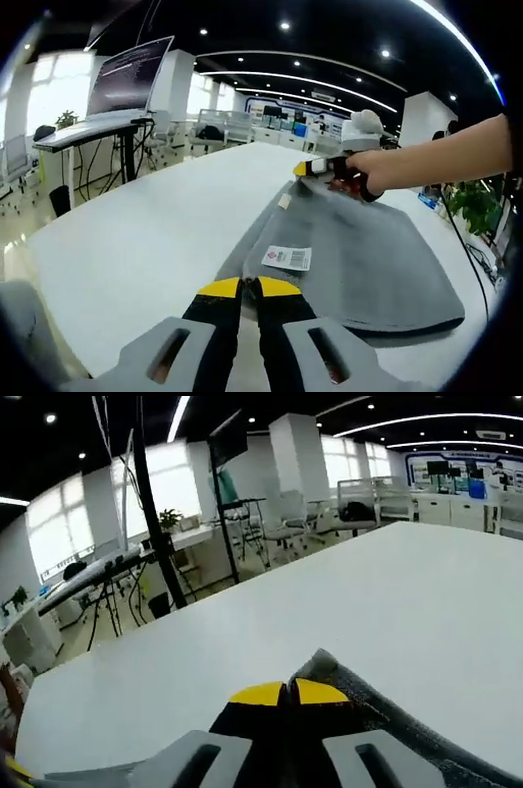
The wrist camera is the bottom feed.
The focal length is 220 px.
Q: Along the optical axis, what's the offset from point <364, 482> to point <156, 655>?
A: -6.2 feet
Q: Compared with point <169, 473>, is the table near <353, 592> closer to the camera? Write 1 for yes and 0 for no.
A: 1
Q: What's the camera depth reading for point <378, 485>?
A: 6.7 feet
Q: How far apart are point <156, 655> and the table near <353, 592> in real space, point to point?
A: 0.9 feet
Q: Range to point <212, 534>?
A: 6.0 feet
